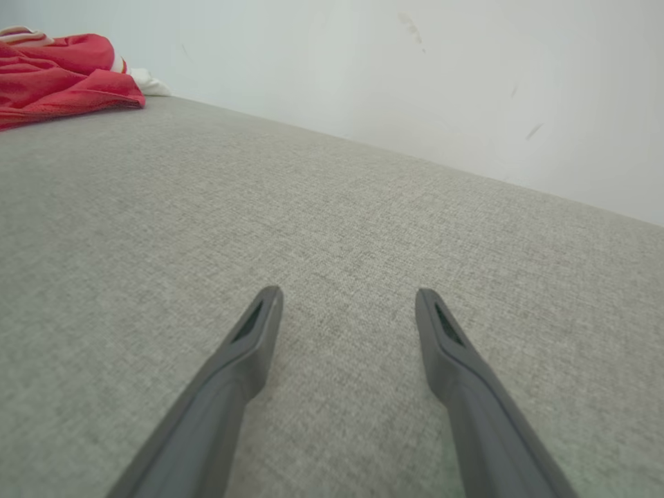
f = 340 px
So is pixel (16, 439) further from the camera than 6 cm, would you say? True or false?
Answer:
True
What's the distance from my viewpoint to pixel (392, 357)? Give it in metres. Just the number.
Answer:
0.101
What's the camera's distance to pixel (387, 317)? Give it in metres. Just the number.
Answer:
0.113
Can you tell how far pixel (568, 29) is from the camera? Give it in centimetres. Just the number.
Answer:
28.6
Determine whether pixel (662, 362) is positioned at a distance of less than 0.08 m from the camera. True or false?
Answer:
False
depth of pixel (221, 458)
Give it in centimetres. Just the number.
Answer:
6.5
